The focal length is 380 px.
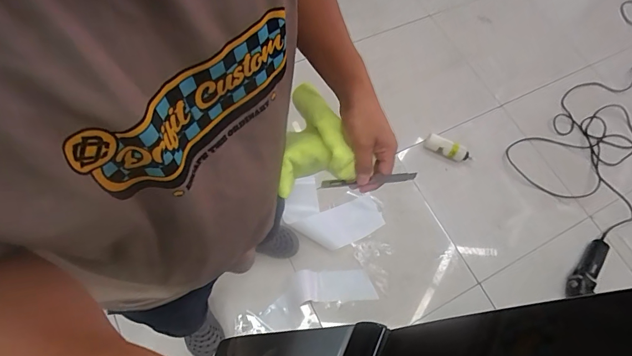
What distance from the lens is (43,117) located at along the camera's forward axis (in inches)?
7.98

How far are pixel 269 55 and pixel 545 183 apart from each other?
4.899ft

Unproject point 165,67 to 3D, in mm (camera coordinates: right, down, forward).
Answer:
(-102, -75, 255)

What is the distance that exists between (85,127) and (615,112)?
200.4 cm

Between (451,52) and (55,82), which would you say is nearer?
(55,82)

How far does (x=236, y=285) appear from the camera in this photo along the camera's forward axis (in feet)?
4.074

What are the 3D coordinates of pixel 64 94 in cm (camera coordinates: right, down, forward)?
(-13.6, -4.5, 20.3)

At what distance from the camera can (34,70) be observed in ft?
0.619

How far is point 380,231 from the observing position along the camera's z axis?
1.366m

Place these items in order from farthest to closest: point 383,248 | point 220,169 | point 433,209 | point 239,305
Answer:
point 433,209 > point 383,248 > point 239,305 > point 220,169

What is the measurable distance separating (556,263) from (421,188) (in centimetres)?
58.7

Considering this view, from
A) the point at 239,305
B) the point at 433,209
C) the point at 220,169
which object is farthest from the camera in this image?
the point at 433,209

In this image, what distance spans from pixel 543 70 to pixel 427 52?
0.541 metres

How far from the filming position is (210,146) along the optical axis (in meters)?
0.331

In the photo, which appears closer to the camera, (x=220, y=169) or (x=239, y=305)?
(x=220, y=169)

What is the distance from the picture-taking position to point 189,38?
0.845 ft

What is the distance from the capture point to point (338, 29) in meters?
0.485

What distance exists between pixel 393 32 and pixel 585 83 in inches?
36.24

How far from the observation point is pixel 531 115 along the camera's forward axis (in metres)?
1.632

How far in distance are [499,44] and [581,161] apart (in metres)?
0.677

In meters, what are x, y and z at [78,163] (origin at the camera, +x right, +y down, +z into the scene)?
(-0.149, -0.009, 0.235)

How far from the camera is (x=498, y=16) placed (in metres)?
1.881

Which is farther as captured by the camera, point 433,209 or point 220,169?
point 433,209
